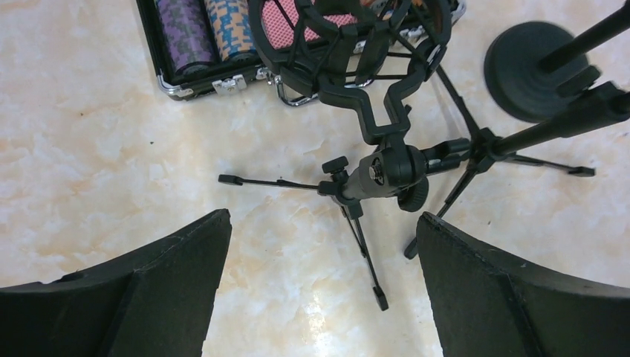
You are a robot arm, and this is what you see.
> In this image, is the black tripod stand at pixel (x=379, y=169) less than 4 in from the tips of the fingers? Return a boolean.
True
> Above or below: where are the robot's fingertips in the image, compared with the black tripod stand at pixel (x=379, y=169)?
Below
